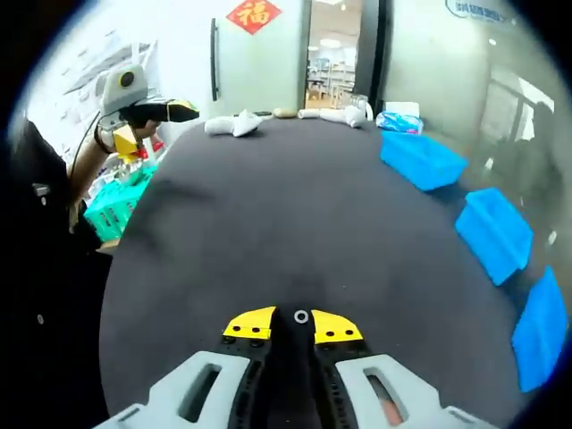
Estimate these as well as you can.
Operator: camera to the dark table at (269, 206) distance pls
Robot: About 20cm.
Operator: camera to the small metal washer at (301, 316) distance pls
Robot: About 12cm.
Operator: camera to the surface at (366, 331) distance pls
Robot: About 11cm.
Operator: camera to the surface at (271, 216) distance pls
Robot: About 19cm.
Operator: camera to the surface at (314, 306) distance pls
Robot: About 12cm.
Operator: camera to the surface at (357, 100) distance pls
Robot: About 49cm.
